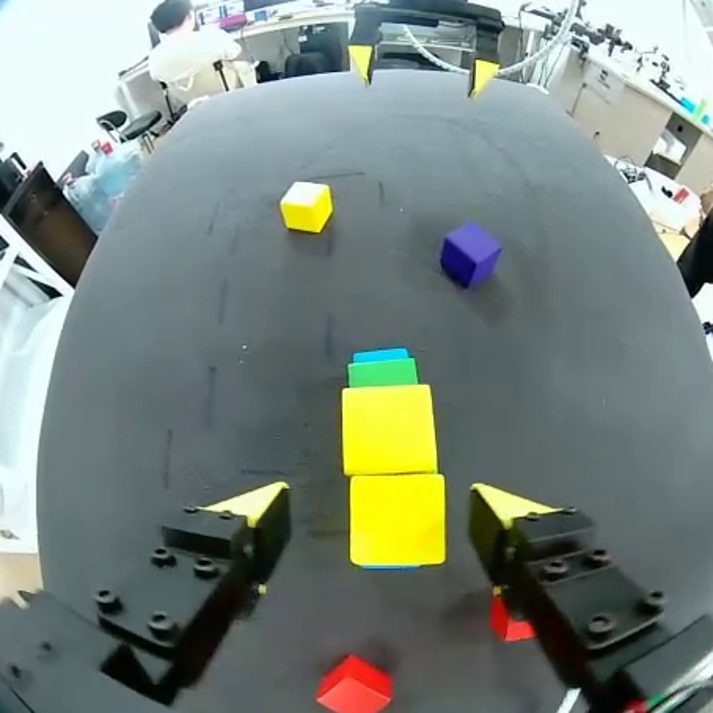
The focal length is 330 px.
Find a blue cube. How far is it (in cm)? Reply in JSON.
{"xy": [468, 256], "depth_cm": 21.2}
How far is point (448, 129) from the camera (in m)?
0.326
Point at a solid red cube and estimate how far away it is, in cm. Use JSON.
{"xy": [511, 628], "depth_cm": 12.7}
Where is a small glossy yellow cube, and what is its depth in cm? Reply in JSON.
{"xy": [388, 429], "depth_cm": 11.0}
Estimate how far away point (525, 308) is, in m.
0.230
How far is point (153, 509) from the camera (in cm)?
17.6
